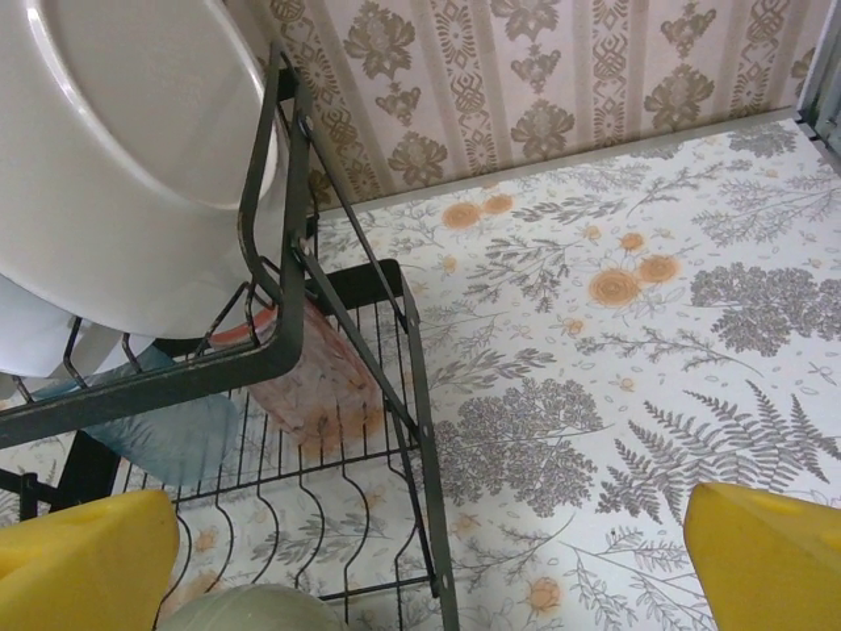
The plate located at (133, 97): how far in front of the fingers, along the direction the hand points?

Roughly 0.119 m.

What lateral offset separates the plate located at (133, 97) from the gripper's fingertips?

0.099 m to the left or so.

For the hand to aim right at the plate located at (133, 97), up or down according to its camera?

Shift up.

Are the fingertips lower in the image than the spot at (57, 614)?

No.

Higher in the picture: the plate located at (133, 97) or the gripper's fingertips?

In the picture, the plate located at (133, 97) appears higher than the gripper's fingertips.

